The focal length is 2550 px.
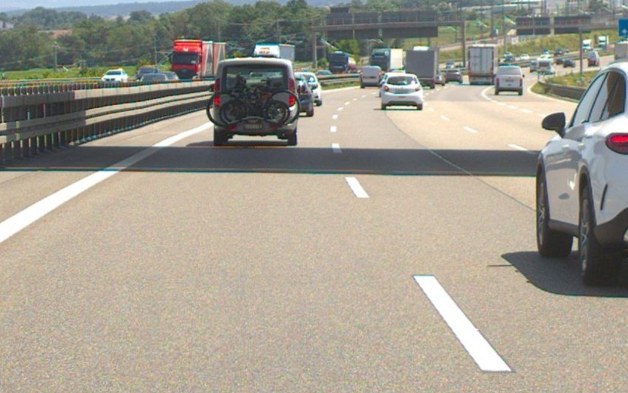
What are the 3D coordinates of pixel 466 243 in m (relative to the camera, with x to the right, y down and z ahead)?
(1.35, 0.42, 22.67)

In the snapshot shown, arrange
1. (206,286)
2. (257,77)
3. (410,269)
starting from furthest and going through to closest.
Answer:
(257,77), (410,269), (206,286)

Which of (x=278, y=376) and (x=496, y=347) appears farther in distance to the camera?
(x=496, y=347)

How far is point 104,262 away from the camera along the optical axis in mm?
19714

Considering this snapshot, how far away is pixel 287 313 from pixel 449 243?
6768 mm

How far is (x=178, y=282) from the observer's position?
18.1 metres

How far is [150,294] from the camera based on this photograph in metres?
17.2

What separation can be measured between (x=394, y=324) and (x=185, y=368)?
8.65 ft

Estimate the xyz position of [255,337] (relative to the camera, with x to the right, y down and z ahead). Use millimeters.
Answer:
(-336, 800, 14561)

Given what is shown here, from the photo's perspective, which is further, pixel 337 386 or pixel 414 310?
pixel 414 310

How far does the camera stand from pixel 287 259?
20462 millimetres

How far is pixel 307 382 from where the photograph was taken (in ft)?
41.4

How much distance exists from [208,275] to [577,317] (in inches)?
140

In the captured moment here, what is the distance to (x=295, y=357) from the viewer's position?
44.6ft

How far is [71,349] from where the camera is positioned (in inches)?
545

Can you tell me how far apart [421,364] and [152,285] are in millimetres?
4808

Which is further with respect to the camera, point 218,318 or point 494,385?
point 218,318

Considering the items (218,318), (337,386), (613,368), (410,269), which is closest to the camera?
(337,386)

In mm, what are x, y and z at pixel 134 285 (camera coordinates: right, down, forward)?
(-1258, 620, 17919)

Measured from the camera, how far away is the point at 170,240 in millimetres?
22619

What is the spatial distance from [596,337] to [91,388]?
12.7ft

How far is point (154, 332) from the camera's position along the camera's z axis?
581 inches

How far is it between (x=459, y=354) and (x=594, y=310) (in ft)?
9.37
